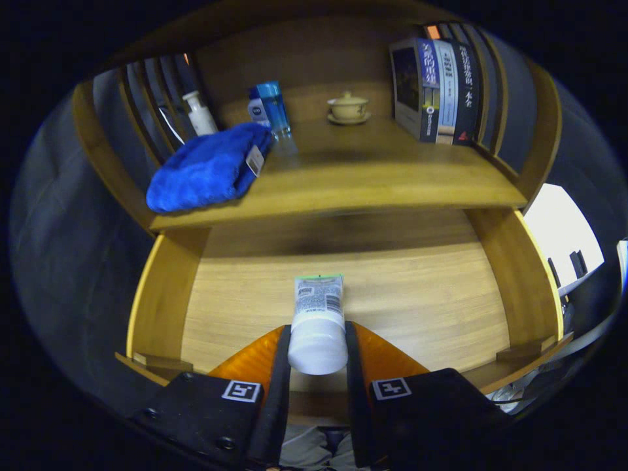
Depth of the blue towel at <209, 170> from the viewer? 22.8 cm from the camera.
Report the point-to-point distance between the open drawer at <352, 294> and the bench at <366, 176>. ~17.3 cm
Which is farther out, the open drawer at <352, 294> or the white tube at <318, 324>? Farther: the open drawer
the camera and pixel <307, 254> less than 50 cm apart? yes
